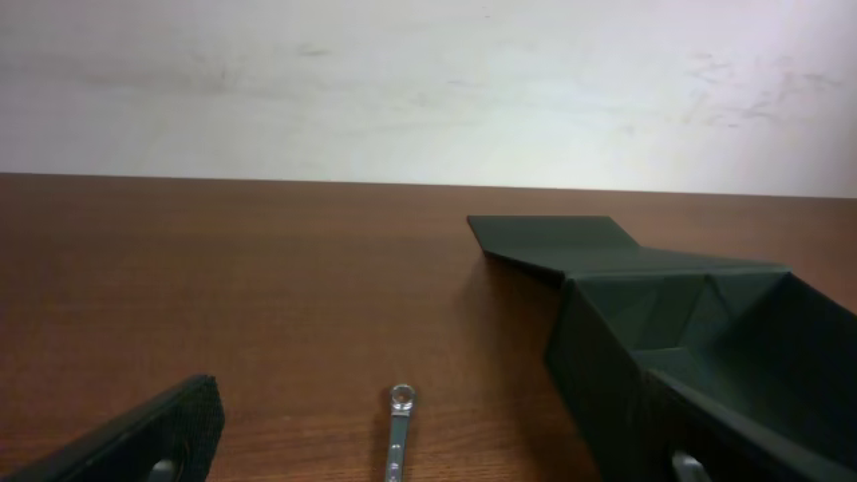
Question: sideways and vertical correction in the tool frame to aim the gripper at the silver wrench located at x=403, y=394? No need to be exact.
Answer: Left: 18mm, then down: 159mm.

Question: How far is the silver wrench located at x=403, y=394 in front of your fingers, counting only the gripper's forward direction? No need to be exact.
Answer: 157mm.

